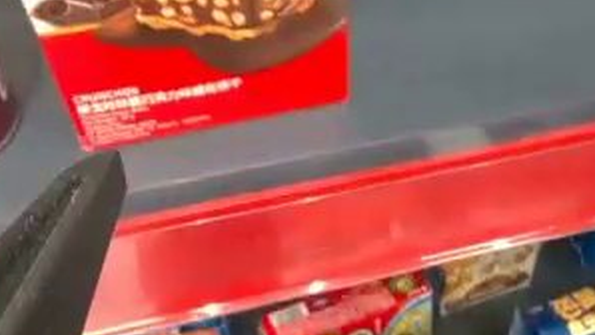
[request] camera to the red price rail near (488, 176) distance pls
[inches]
[reply] 9.0
[request] Tell me whether the spot at pixel (82, 58) is closer to the camera than the spot at pixel (556, 258). Yes or no?
[reply] Yes
[request] what is distance of the spot at pixel (198, 104) to the camera
[inches]
[reply] 9.0
[request] Let me know the depth of the spot at pixel (254, 220). [inches]
[reply] 8.6
[request] What's the extra depth of the spot at pixel (406, 76) beyond the spot at pixel (128, 272)? [inches]
[reply] 1.4
[request] does the camera sit more than 20 inches from the spot at pixel (130, 314)
Yes or no?
[reply] No
[request] Not the pixel distance, the real one: how far is the spot at pixel (130, 314) from the red price rail near (488, 176)? [inches]
[reply] 5.2
